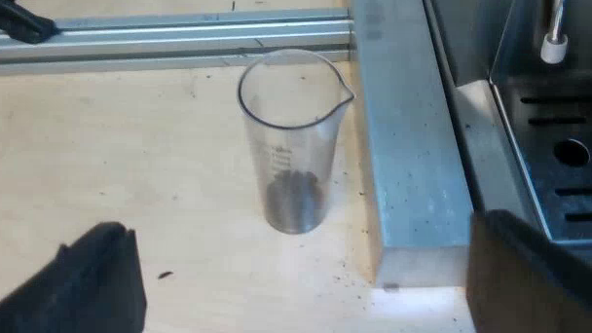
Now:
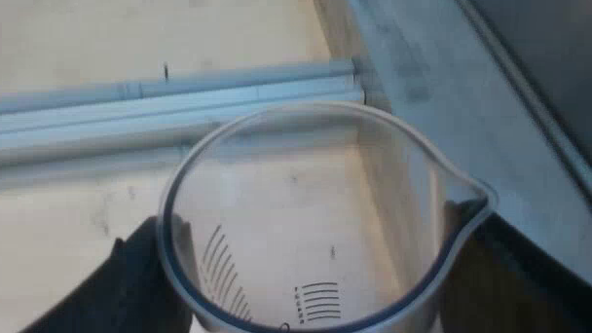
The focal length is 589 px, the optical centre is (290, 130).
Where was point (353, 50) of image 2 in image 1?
[349, 3]
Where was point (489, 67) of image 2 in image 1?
[421, 22]
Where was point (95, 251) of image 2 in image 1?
[189, 106]
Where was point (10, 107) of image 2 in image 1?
[142, 23]
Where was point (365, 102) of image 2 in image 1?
[349, 37]
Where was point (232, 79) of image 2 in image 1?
[272, 16]
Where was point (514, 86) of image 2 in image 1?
[433, 35]
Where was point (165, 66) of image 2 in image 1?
[233, 2]
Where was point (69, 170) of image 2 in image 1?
[174, 63]
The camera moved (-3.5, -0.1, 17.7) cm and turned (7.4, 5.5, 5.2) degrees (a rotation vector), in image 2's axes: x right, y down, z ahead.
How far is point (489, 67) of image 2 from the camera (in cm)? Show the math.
In image 1: (421, 22)
Lens distortion: small
With the camera's turn undone = (421, 22) rotated by (-7.4, -5.5, -5.2) degrees = (355, 92)
Parallax in x = 355 - 489 = -134 px
Pixels from centre = 355 - 290 = 65 px
Depth = (focal length · move right - pixels from centre · move ahead) / parallax = (589 · (-3.5) - 65 · 17.7) / (-134) = (-2061.5 - 1150.5) / (-134) = -3212 / (-134) = 24.0 cm
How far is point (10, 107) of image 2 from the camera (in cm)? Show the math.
In image 1: (142, 23)
Lens distortion: small
With the camera's turn undone = (142, 23) rotated by (-7.4, -5.5, -5.2) degrees = (77, 115)
Parallax in x = 77 - 10 = 67 px
Pixels from centre = 77 - 290 = -213 px
Depth = (focal length · move right - pixels from centre · move ahead) / parallax = (589 · (-3.5) - (-213) · 17.7) / 67 = (-2061.5 - (-3770.1)) / 67 = 1708.6 / 67 = 25.5 cm
